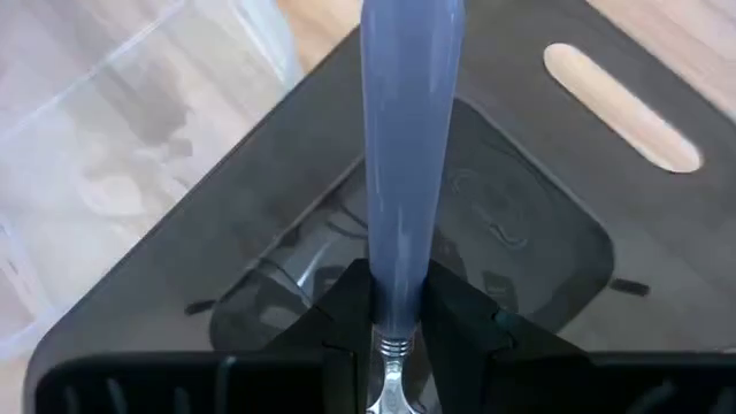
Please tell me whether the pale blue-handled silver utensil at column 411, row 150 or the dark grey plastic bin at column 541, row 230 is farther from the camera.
The dark grey plastic bin
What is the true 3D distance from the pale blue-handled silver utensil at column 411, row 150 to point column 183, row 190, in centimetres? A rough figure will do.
Around 16 centimetres
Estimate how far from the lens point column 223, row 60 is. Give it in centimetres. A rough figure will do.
Around 20 centimetres
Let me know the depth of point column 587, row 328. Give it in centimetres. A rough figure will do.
Around 16 centimetres
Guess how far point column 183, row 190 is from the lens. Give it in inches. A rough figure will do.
Around 8 inches
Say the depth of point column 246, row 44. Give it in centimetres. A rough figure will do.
Around 20 centimetres
